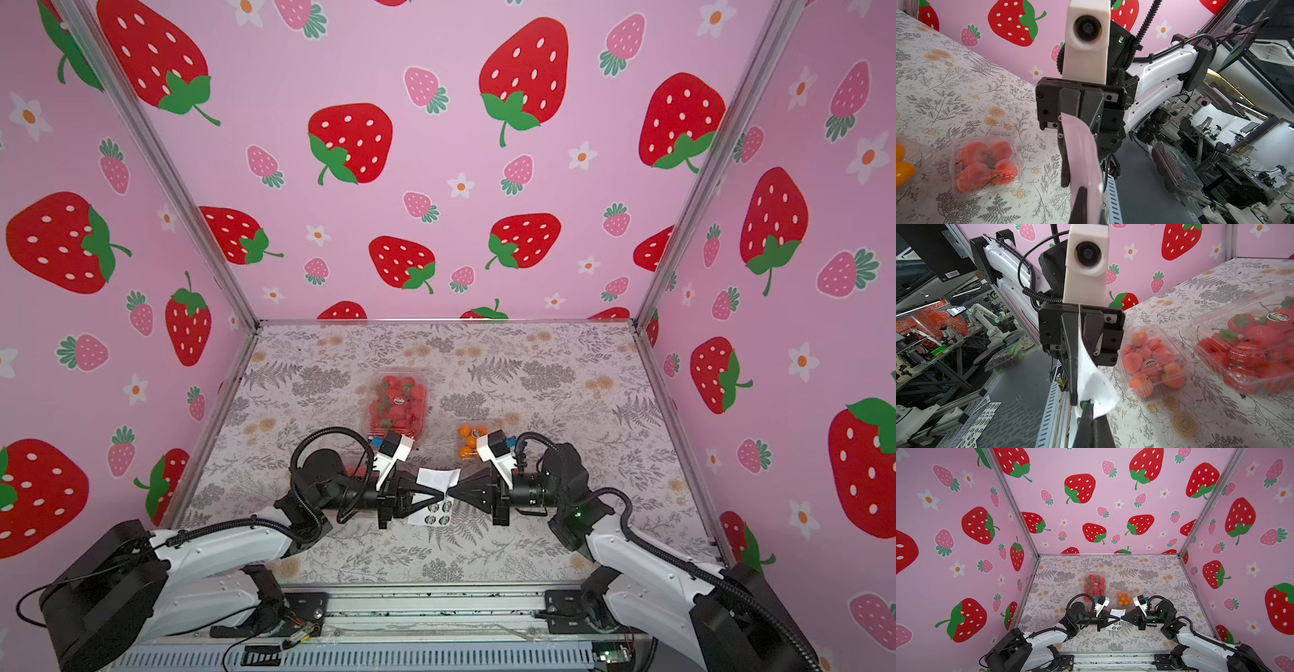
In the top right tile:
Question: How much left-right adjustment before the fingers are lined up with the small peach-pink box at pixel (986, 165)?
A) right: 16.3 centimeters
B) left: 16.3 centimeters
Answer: B

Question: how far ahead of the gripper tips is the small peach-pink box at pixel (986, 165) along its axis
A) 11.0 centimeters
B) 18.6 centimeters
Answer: A

